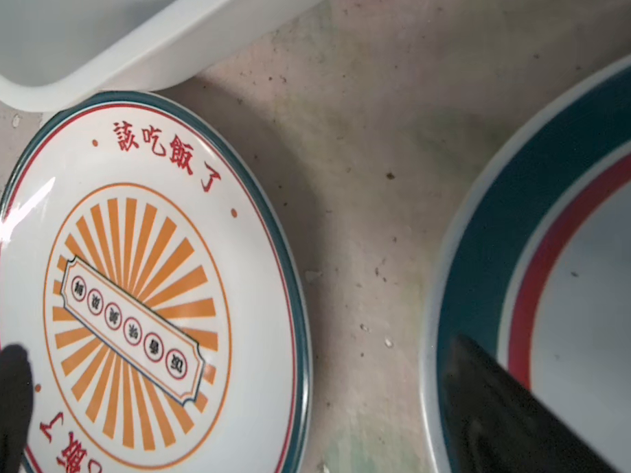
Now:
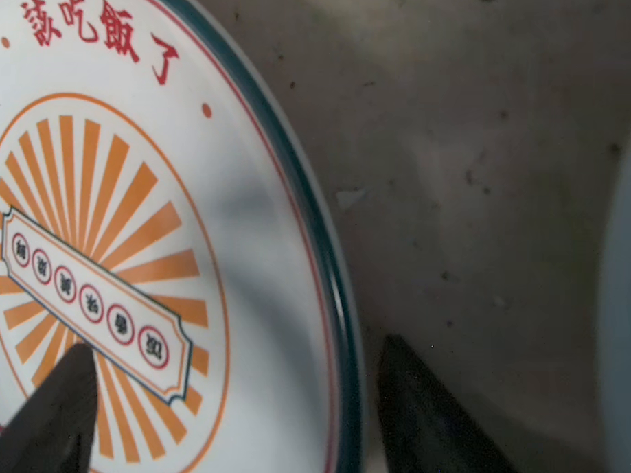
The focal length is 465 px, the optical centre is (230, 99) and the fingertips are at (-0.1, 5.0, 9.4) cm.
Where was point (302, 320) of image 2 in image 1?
[281, 350]
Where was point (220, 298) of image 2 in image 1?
[228, 332]
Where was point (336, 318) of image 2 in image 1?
[299, 349]
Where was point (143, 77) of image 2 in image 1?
[193, 184]
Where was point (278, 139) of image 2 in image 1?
[274, 232]
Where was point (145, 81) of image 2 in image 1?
[194, 187]
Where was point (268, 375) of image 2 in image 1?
[256, 382]
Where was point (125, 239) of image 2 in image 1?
[165, 288]
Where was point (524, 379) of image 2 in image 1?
[398, 389]
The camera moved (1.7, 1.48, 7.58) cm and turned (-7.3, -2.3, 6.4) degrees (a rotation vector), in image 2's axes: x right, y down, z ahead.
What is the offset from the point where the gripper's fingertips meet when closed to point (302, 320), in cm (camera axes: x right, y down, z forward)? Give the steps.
In image 1: (281, 350)
Lens distortion: small, but non-square pixels can throw off triangulation
Depth by eye ~ 9.5 cm
Right of the camera ~ 1.5 cm
Down from the camera ~ 4.2 cm
From the fingertips = (right, down, depth) - fingertips = (1.5, 4.2, 9.5) - (-0.1, 5.0, 9.4) = (1.6, -0.8, 0.1) cm
Between the fingers? yes
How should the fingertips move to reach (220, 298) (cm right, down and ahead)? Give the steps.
In image 1: (228, 332)
Lens distortion: small
Corrected for the turn = (228, 332) rotated by (7.3, 2.3, -6.4) degrees = (268, 260)
Parallax in x = 268 - 220 = 48 px
Pixels from centre = 268 - 230 = 38 px
Depth = (focal length * move right - pixels from centre * move ahead) / parallax = (465 * 1.7 - 38 * 7.58) / 48 = (790.5 - 288.04) / 48 = 502.46 / 48 = 10.5 cm
Right of the camera ~ -0.2 cm
Down from the camera ~ 4.2 cm
From the fingertips = (right, down, depth) - fingertips = (-0.2, 4.2, 10.5) - (-0.1, 5.0, 9.4) = (-0.1, -0.8, 1.1) cm
Between the fingers? maybe
